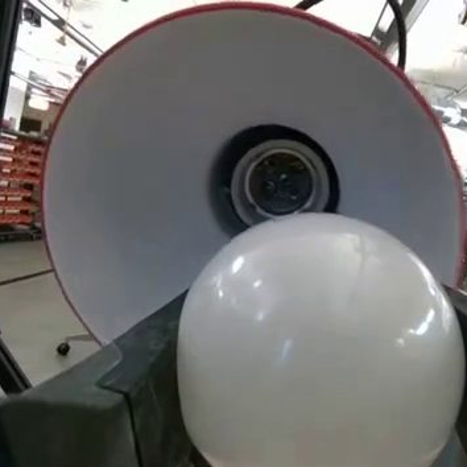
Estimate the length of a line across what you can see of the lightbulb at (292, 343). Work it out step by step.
Physical size ≈ 5.3 cm
Opposite edges: (177, 343), (462, 343)
Apparent size = 462 − 177 = 285 px
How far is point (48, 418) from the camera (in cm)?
4.7
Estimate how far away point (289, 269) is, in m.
0.08
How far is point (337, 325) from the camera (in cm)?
7.1
